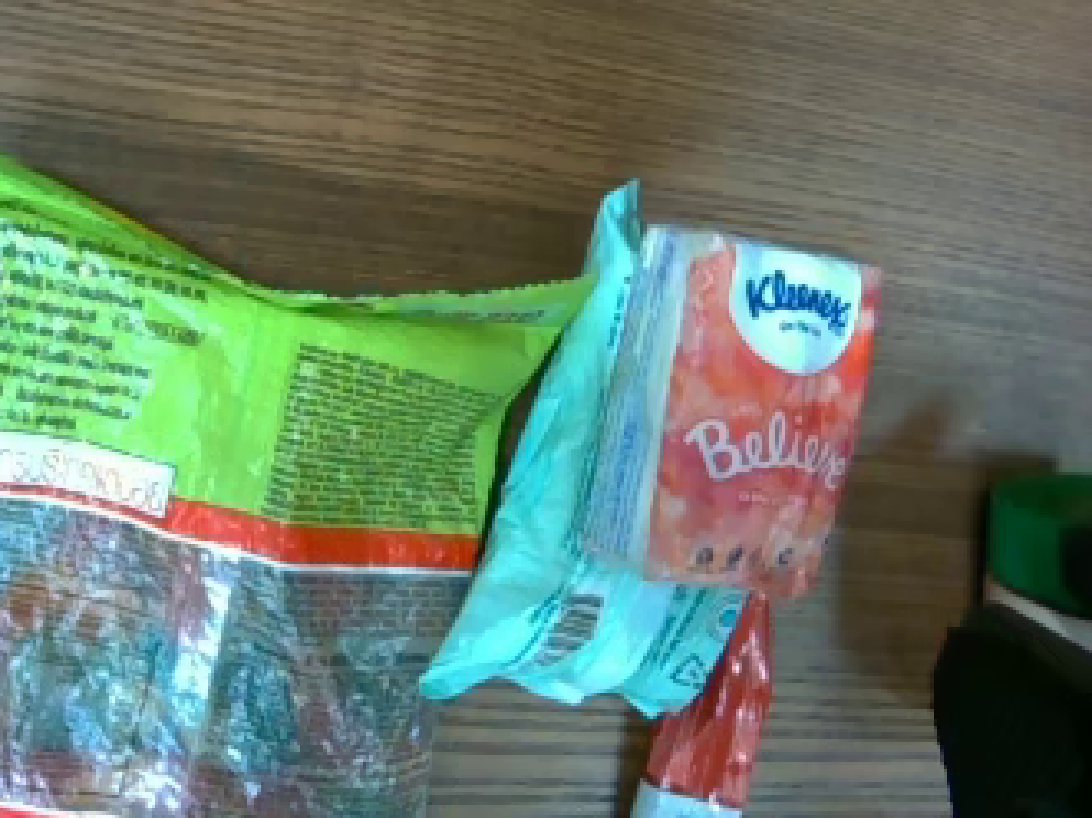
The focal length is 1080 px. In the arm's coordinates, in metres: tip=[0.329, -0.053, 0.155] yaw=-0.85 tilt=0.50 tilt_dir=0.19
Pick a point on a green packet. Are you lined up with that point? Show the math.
Green packet: at (212, 437)
Where the gripper would land: (231, 420)
Offset right in the image ≈ -0.003 m
Offset up in the image ≈ -0.004 m
Image right, in the arm's axes = (cos(yaw), sin(yaw)) = (cos(-0.85), sin(-0.85)) = (0.660, -0.751)
Image up, in the arm's axes = (-sin(yaw), cos(yaw)) = (0.751, 0.660)
Move = offset right × image right + offset up × image up = -0.003 × (0.660, -0.751) + (-0.004) × (0.751, 0.660) = (-0.005, 0.000) m
Goal = tip + move = (0.329, -0.053) + (-0.005, 0.000) = (0.324, -0.053) m
Length of the move = √((-0.005)² + 0.000²) = 0.005 m
Lined up (within 0.02 m)? 0.005 < 0.02, so yes
